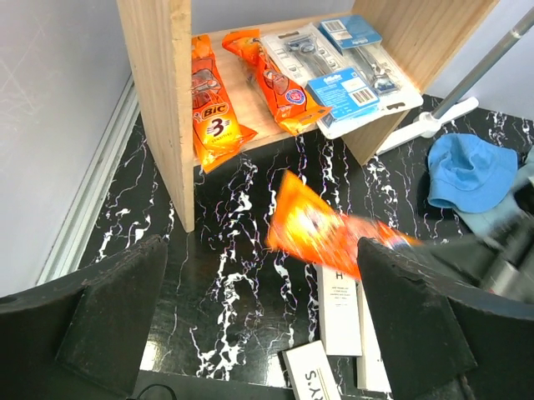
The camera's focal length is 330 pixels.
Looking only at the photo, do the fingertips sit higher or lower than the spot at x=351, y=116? Lower
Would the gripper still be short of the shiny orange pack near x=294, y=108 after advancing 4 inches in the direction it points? Yes
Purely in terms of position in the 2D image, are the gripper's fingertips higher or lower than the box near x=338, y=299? Higher
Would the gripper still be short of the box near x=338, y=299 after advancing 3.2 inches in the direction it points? Yes
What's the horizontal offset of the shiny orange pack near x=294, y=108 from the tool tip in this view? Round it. Right: 3 centimeters
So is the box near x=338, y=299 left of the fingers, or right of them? Right
